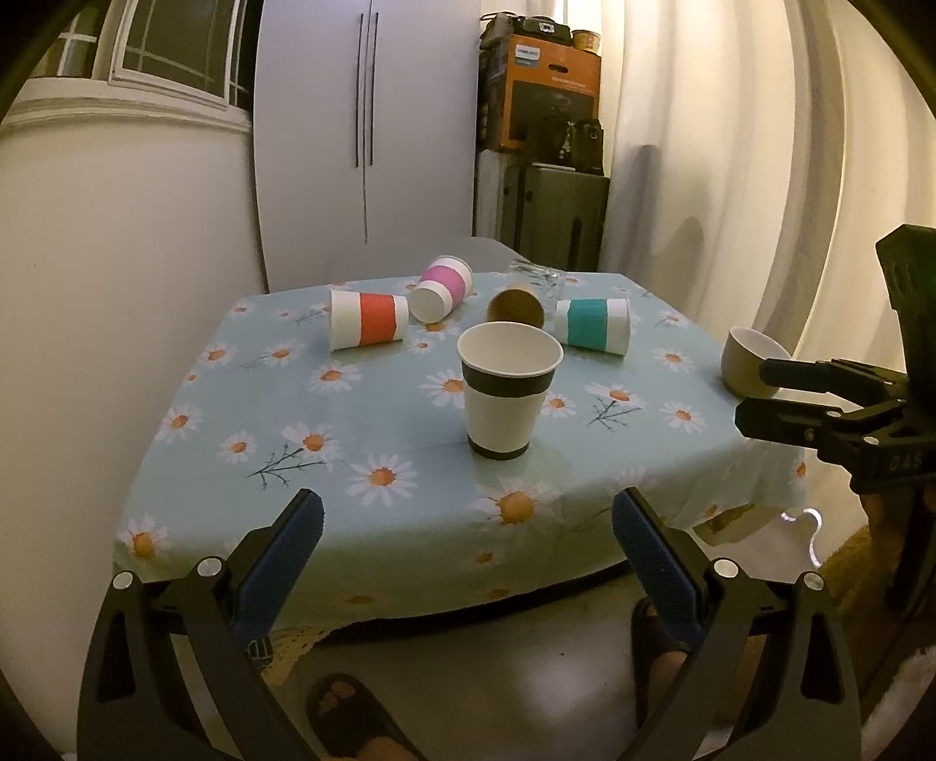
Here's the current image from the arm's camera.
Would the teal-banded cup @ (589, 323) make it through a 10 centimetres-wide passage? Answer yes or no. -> Yes.
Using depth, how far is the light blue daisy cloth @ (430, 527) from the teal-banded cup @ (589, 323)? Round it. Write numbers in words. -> Twenty-nine centimetres.
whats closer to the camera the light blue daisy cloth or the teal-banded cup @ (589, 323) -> The light blue daisy cloth.
